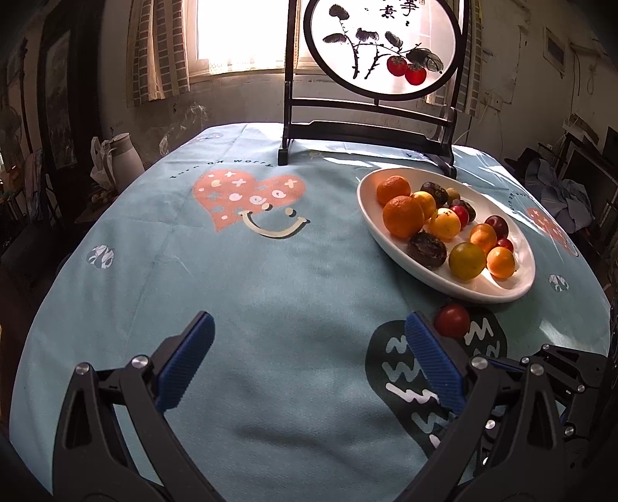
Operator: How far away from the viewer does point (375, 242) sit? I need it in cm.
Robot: 25.2
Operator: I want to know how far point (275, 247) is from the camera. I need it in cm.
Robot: 23.8
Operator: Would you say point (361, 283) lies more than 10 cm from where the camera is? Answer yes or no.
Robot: yes
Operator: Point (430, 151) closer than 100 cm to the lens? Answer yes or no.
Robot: yes
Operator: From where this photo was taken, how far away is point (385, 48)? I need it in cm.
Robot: 30.9
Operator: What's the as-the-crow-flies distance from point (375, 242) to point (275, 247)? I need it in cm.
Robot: 10.7
